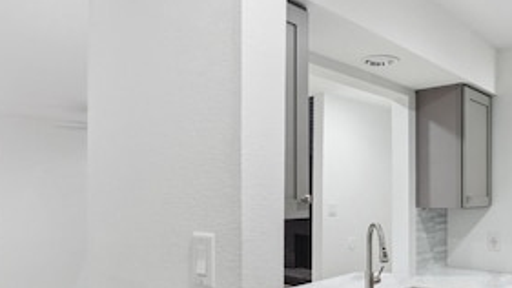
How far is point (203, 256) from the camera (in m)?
1.04
